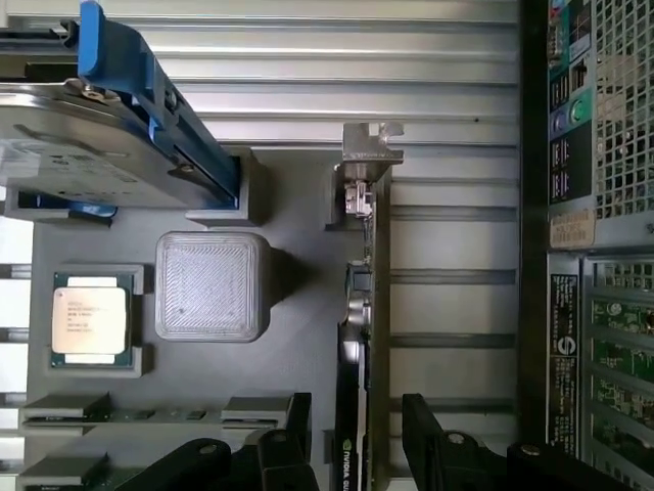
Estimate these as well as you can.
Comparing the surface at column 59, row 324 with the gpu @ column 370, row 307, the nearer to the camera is the gpu @ column 370, row 307.
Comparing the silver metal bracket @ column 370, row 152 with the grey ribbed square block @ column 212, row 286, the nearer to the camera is the grey ribbed square block.
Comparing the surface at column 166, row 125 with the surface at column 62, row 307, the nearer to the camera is the surface at column 166, row 125.
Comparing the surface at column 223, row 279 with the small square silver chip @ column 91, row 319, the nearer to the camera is the surface at column 223, row 279.
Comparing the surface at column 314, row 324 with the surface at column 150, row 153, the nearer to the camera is the surface at column 150, row 153.
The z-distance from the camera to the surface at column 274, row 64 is 26 cm.
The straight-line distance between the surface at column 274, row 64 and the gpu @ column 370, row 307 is 17 cm.
